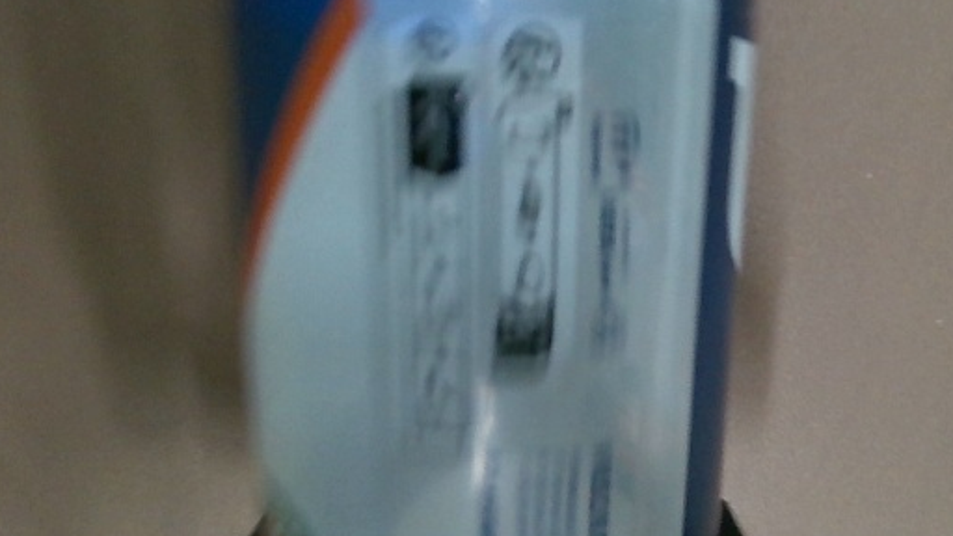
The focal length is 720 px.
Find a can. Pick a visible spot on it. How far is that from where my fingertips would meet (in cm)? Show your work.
Where the fingertips would meet: pixel (502, 523), depth ≈ 16.4 cm
Can: pixel (494, 15), depth ≈ 8.0 cm
Forward = object depth - fingertip depth = 8.0 - 16.4 = -8.4 cm
Right of the fingertips ≈ 0.5 cm
Down from the fingertips ≈ -8.7 cm
Distance = √(forward² + right² + down²) = √((-8.4)² + 0.5² + (-8.7)²) = 12.1 cm
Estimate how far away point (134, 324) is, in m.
0.155
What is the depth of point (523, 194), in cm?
8.5
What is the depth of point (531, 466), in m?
0.092
